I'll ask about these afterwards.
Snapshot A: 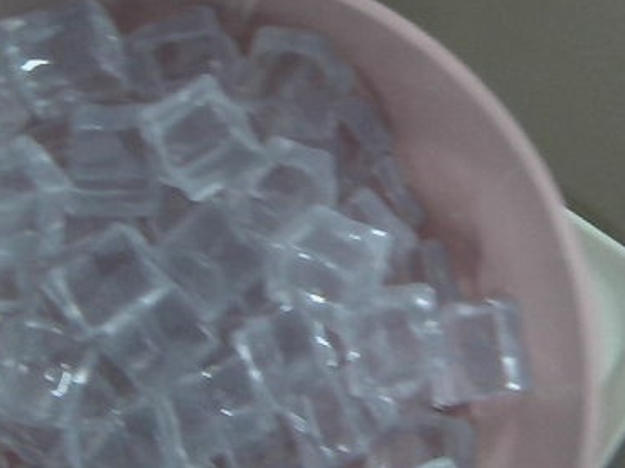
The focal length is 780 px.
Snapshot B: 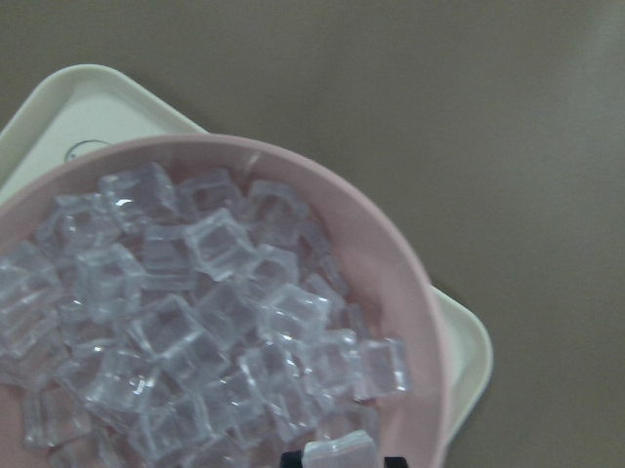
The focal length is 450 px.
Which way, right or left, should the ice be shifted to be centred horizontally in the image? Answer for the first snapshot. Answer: right
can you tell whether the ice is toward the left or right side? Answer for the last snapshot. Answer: left
